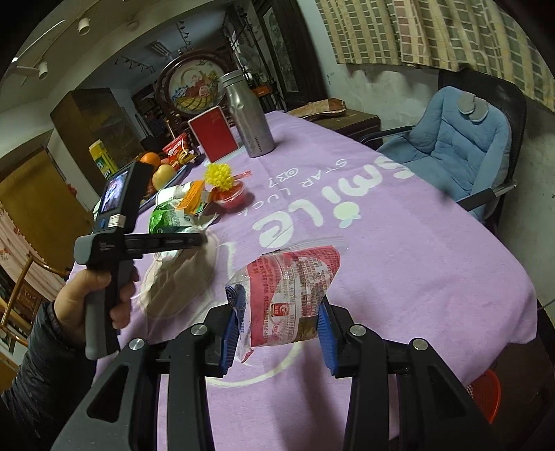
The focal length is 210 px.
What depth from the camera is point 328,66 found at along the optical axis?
1210 millimetres

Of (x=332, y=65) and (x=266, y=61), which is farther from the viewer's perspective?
(x=266, y=61)

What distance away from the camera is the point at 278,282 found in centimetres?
9.7

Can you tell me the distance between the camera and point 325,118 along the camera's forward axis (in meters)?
1.257

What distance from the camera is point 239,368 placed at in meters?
0.155

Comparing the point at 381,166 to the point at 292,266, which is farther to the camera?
the point at 381,166

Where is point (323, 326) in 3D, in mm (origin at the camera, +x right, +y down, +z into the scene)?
(20, 40, 87)

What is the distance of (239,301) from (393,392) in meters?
0.123

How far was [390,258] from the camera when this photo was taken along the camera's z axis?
177 mm

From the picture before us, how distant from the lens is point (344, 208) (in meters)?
0.246

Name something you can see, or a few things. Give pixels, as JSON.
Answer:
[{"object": "red basket", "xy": [486, 392]}, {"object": "blue cushioned chair", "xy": [457, 146]}]

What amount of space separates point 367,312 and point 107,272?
8.88 inches

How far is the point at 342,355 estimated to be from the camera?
67 mm

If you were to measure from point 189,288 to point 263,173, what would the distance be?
0.799 ft

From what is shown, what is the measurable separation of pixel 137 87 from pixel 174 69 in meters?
4.551

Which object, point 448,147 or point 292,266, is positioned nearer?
point 292,266

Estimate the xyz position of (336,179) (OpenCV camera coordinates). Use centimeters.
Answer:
(8.3, -8.1, 28.8)

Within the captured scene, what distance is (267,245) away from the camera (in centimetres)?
25.0
